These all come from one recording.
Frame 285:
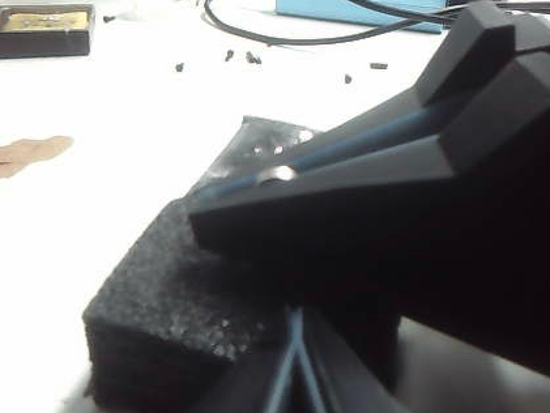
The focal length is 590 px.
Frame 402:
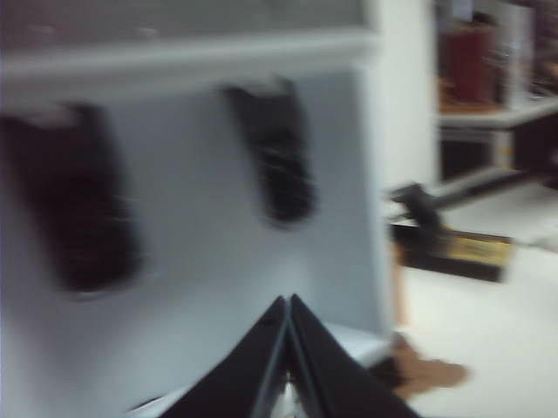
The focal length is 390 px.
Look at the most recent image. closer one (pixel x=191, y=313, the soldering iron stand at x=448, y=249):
Pixel x=191, y=313
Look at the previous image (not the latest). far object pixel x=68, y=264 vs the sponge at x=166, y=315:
Pixel x=68, y=264
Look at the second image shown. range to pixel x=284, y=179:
21.0 centimeters
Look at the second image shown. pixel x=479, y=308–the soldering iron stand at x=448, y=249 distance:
8.1 centimeters
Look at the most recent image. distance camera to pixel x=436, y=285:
38.1 centimeters
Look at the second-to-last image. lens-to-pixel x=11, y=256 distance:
20.5 centimeters
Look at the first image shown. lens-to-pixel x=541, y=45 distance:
12.1 centimeters
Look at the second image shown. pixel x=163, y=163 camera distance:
19.7 centimeters
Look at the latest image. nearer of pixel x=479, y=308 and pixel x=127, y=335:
Pixel x=127, y=335
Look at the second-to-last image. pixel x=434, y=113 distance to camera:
12.6 centimeters
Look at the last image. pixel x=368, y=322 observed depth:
28.9 centimeters
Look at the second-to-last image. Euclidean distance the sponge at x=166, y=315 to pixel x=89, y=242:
9.3 centimeters
